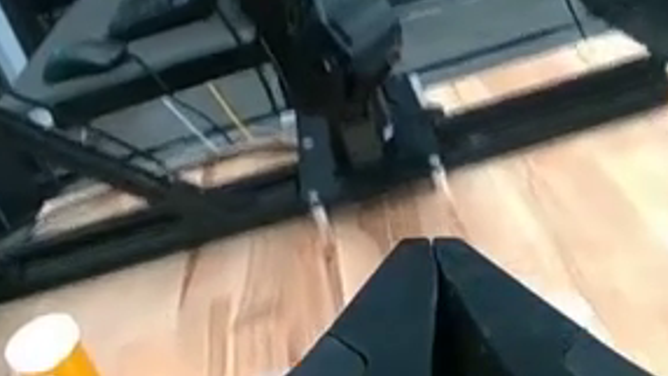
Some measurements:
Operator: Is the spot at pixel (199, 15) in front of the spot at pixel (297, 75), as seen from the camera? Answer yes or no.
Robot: No.
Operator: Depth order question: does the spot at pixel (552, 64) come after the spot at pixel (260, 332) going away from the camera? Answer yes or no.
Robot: Yes.
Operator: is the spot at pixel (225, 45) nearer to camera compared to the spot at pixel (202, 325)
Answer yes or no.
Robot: No.
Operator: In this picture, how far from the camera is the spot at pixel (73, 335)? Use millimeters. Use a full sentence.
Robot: The spot at pixel (73, 335) appears at a camera distance of 496 mm.
